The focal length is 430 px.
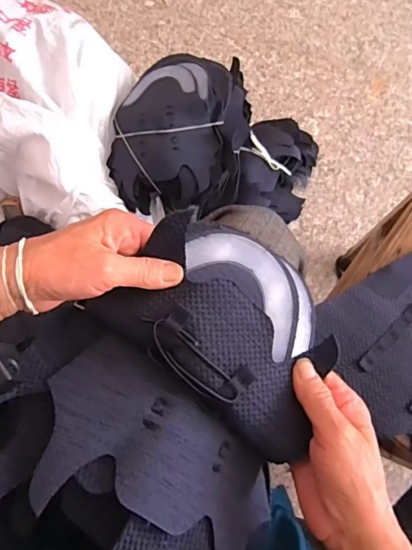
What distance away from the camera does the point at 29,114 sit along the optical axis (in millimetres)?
678

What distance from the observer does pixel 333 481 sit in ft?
0.94

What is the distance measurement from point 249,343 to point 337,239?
0.66 m

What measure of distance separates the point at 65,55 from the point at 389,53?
0.77m

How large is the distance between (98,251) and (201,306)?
0.267ft

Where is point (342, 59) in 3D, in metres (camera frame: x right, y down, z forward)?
(0.326, -0.513, 1.023)

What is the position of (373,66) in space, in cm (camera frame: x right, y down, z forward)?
(39.9, -49.5, 102.1)

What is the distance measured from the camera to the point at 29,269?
0.27 meters

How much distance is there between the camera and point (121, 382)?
31.8 cm

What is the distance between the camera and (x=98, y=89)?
0.75 m

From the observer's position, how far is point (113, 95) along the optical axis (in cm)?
77.9

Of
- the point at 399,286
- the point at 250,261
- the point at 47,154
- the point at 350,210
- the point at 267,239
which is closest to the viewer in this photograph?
the point at 250,261

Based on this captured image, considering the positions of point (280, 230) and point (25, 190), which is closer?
point (280, 230)

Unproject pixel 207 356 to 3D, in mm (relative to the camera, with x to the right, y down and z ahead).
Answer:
(1, 57, 302)

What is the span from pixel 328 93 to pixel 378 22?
0.25 meters

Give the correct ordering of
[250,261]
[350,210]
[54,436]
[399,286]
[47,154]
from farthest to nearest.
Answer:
[350,210] > [47,154] > [399,286] > [250,261] > [54,436]

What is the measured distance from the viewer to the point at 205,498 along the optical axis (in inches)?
11.98

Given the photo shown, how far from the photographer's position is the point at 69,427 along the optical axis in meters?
0.30

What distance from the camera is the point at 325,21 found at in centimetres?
104.6

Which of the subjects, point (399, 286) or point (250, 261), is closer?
point (250, 261)

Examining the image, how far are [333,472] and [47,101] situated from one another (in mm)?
693

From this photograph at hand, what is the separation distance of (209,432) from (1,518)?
155mm

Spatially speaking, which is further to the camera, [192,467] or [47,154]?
[47,154]
